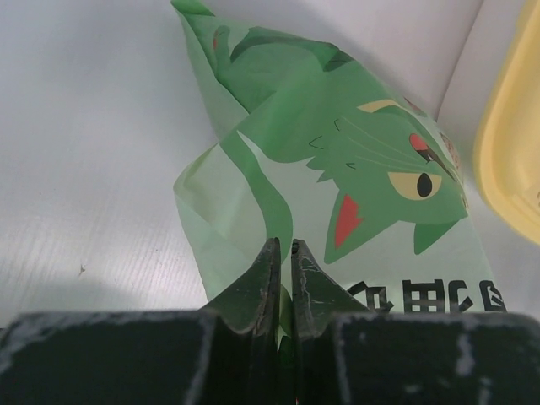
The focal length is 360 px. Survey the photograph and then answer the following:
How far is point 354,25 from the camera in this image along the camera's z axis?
29.0 cm

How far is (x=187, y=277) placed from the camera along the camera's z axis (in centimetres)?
28.8

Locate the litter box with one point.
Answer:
[513,126]

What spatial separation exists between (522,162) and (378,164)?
168mm

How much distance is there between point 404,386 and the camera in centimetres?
2.9

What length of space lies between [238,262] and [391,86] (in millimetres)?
234

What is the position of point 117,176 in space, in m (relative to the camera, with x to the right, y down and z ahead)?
(-0.104, -0.017, 0.253)

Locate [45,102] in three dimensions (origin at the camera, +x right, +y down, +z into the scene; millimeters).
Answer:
(-137, -61, 229)

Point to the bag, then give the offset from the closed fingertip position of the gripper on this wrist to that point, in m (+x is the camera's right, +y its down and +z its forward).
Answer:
(336,152), offset (0.026, -0.043, 0.028)

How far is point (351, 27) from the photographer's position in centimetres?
28.9

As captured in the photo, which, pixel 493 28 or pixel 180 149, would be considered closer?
pixel 180 149

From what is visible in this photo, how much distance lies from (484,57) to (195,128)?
257 mm

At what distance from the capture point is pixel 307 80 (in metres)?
0.198

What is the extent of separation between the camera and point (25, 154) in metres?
0.231

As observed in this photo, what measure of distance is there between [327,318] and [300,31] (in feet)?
0.837

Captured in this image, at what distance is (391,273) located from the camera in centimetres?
15.3

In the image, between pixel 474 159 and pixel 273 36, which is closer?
pixel 273 36

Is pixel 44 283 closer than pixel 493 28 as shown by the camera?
Yes

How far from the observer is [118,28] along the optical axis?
9.18 inches
